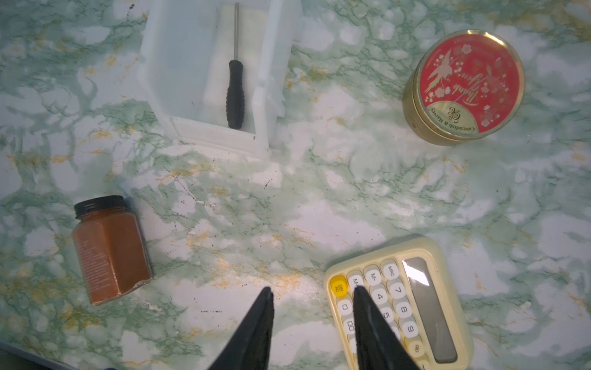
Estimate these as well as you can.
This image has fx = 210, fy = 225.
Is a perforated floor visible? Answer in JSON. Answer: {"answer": false}
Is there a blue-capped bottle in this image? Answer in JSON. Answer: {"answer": false}
Estimate depth: the yellow calculator. In metres, please. Answer in JSON. Answer: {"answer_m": 0.212}
Distance, the point at <289, 174> to the red-lidded tin seen at <464, 86>, in metres? Answer in JSON. Answer: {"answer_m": 0.195}
what is distance of the point at <100, 112> to the camera
In metres, please. Answer in JSON. Answer: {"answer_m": 0.275}
